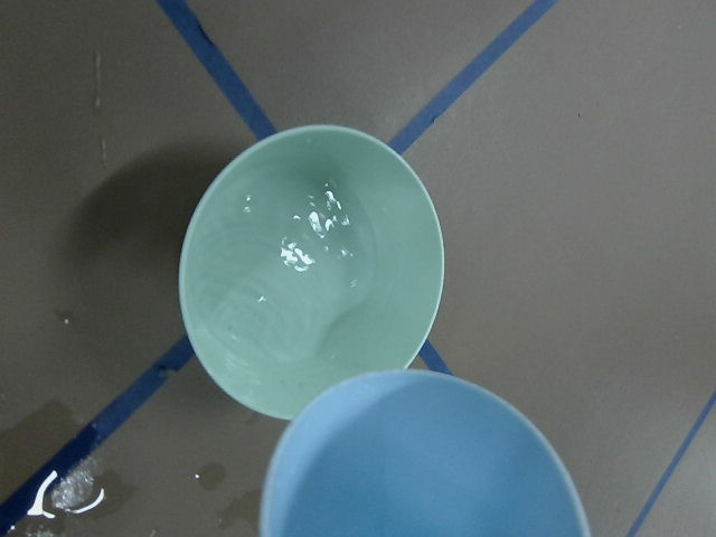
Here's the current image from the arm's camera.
How much distance lies between the bowl at (225, 335) and the spot at (58, 43), point to point?
(A) 41.5cm
(B) 7.5cm
(C) 13.3cm
(D) 23.5cm
C
How far from the camera would you say the bowl at (225, 335) is?
(A) 95.1cm
(B) 192.2cm
(C) 47.0cm
(D) 23.3cm
D
How far into the scene is the spot at (612, 156), counting from the camera?
(A) 36.6cm
(B) 21.6cm
A
If I'm looking through this camera, how far away is the spot at (690, 141)?
(A) 80.5cm
(B) 157.7cm
(C) 41.1cm
C
In this picture, how far from the camera is the spot at (661, 427)?
(A) 44.1cm
(B) 74.3cm
(C) 125.1cm
A
